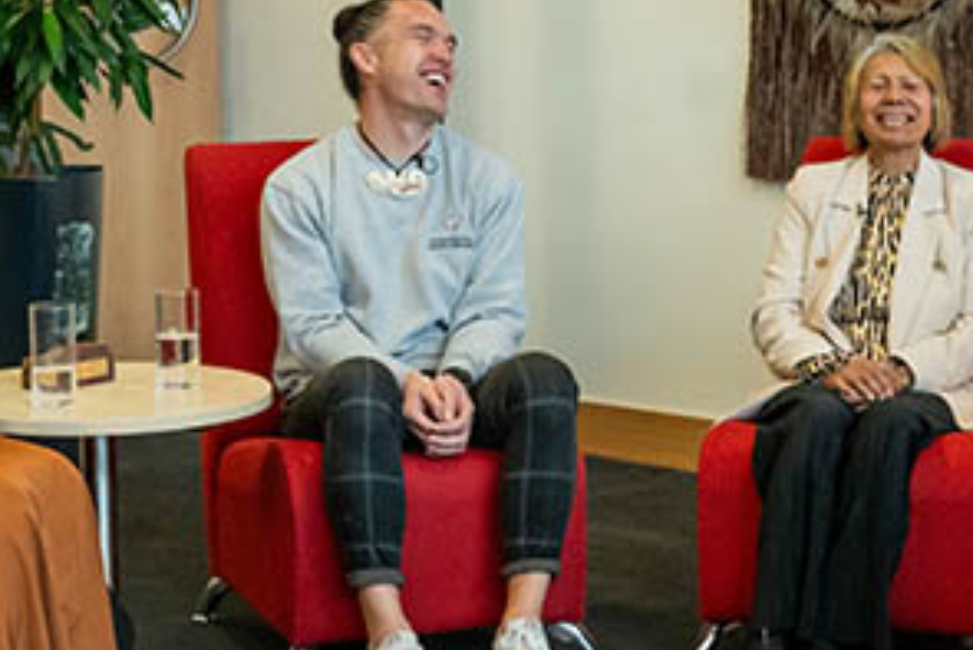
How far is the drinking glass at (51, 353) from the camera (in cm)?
428.1
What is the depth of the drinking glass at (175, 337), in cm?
445.7
